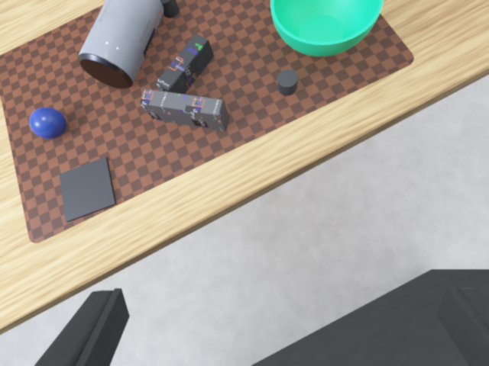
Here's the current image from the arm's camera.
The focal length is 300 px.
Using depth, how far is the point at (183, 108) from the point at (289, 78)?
around 5 in
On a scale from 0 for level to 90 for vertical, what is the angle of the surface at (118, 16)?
around 22°
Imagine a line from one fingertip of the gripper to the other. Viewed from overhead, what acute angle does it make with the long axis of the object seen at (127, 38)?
around 73°
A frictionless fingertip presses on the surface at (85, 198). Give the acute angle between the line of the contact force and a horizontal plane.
around 90°
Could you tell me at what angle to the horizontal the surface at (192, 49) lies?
around 0°
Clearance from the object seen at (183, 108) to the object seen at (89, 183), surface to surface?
around 3 in
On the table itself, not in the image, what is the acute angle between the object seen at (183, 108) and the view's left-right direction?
around 14°
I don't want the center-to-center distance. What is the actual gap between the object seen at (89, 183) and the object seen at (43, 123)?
around 2 in
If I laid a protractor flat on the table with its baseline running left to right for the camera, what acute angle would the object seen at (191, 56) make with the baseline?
around 55°
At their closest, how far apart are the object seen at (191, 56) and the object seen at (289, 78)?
around 4 in
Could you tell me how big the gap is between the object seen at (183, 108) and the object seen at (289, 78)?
around 3 in
